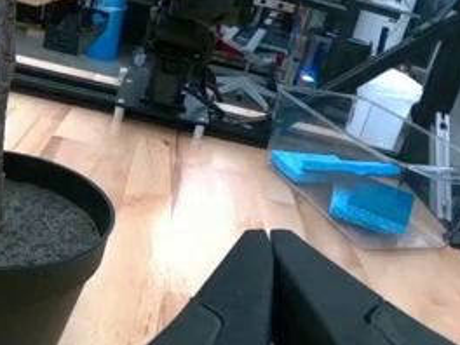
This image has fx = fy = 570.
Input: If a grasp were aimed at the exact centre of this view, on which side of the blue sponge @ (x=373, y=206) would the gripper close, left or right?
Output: Left.
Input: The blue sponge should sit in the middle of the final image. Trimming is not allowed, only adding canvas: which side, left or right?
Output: Right.
